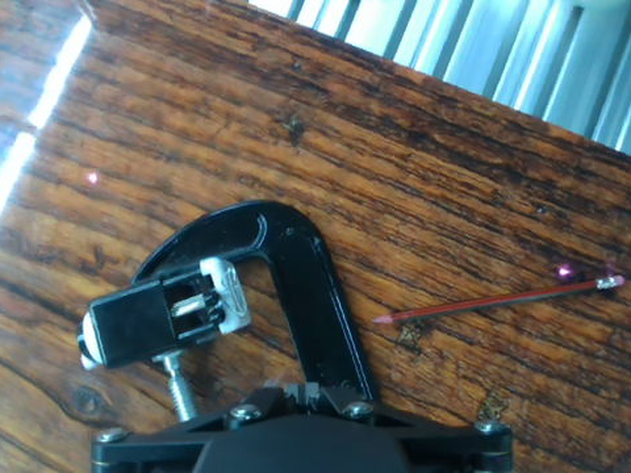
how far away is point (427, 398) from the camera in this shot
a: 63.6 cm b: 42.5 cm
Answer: b
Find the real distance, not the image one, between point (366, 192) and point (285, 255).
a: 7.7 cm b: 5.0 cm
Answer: a
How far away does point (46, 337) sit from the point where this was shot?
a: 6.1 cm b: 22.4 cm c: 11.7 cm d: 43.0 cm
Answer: d
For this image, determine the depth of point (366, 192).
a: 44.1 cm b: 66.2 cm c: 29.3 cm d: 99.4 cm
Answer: a
